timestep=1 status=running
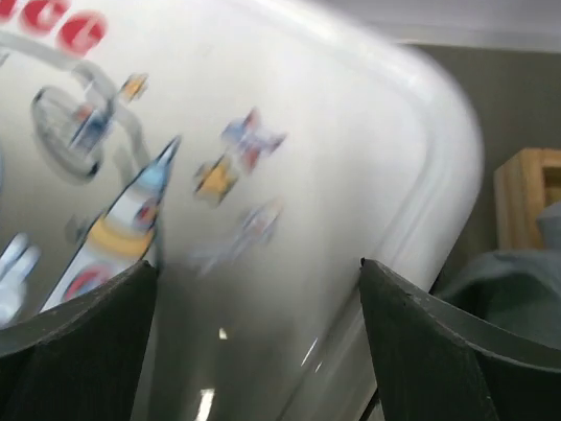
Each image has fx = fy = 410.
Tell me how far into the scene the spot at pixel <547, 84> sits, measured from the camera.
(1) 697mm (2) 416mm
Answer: 2
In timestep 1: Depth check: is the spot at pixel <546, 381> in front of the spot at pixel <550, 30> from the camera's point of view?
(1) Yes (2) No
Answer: 1
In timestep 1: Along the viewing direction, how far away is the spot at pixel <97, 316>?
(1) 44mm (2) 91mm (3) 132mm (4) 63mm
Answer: 2
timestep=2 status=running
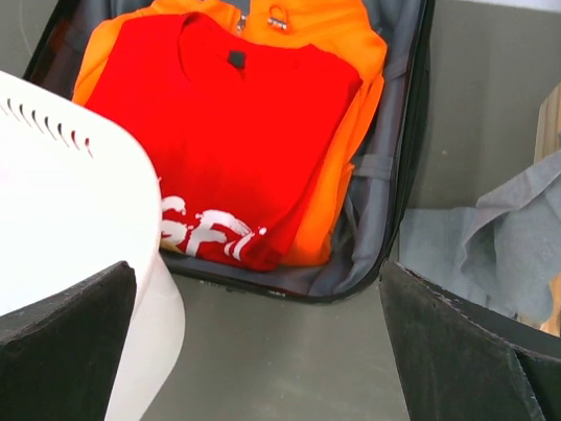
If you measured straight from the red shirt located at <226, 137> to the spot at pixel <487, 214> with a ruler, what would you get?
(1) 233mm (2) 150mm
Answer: 1
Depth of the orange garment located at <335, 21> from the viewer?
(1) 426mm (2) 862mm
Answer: 1
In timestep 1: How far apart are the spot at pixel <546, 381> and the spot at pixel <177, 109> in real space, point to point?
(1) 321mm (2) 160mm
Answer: 2
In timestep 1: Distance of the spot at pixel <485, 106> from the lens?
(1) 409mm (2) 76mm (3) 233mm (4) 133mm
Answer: 1
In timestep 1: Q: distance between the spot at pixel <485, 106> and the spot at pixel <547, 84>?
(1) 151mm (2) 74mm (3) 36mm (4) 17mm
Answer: 2
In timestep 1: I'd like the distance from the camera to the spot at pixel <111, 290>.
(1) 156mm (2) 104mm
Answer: 2
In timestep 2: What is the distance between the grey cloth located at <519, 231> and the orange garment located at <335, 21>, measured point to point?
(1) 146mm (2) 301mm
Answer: 2
